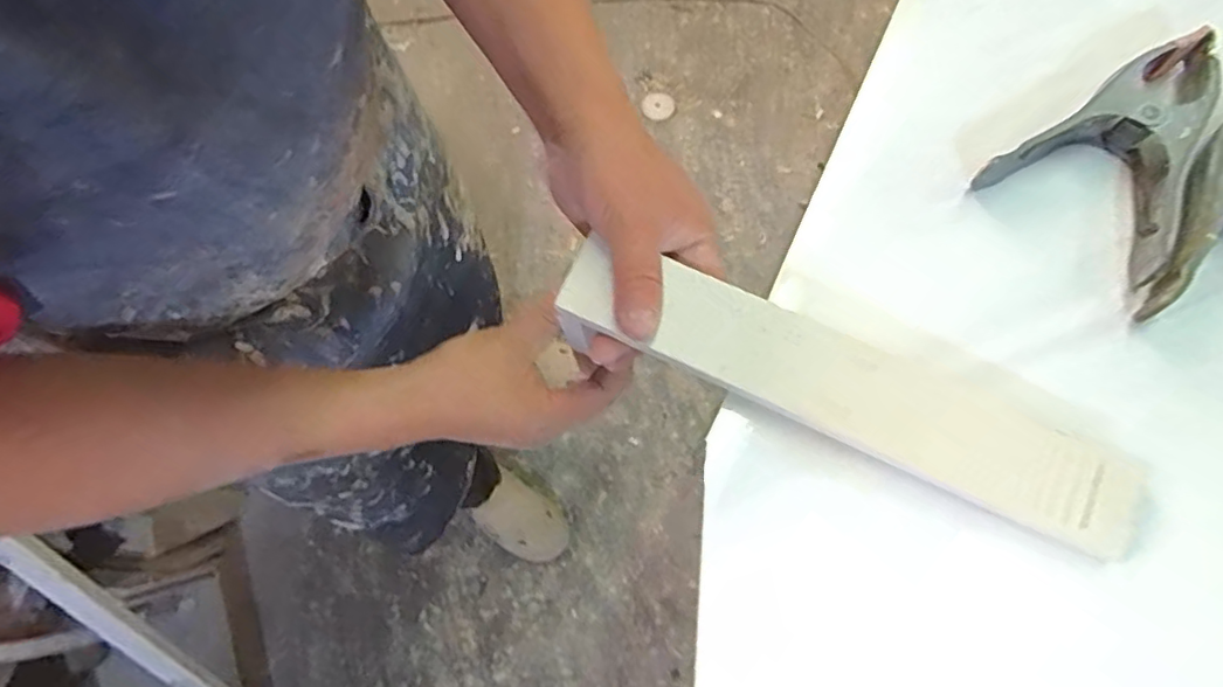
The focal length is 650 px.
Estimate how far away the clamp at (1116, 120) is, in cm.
37.8
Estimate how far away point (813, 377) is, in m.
0.327
